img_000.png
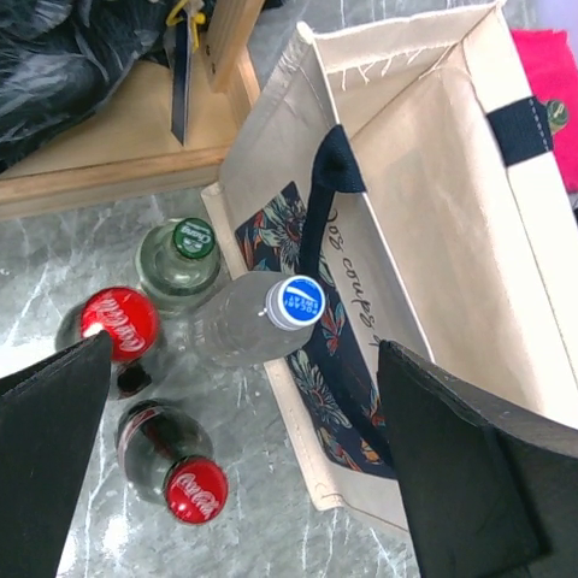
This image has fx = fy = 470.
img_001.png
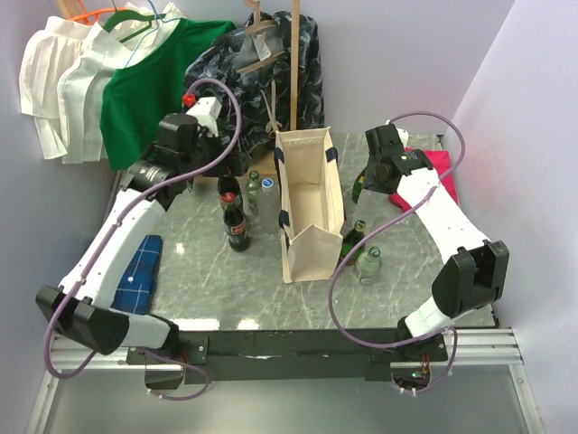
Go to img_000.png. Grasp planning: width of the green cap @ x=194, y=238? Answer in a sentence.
The real width of the green cap @ x=194, y=238 is roughly 26 millimetres.
